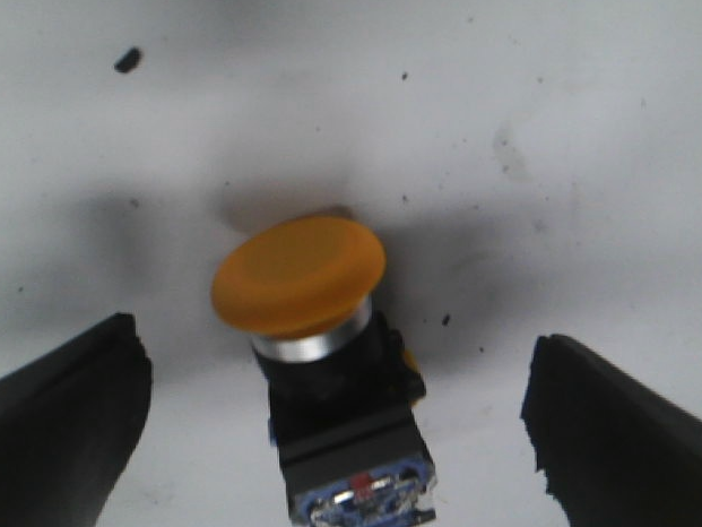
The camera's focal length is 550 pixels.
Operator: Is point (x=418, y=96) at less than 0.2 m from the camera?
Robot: Yes.
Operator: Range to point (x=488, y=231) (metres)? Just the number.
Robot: 0.147
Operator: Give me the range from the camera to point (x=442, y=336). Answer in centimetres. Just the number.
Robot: 15.7
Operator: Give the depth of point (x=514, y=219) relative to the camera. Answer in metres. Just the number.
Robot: 0.147
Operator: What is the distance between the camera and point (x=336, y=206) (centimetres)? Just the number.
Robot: 13.7
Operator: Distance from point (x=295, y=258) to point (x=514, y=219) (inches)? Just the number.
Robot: 2.5
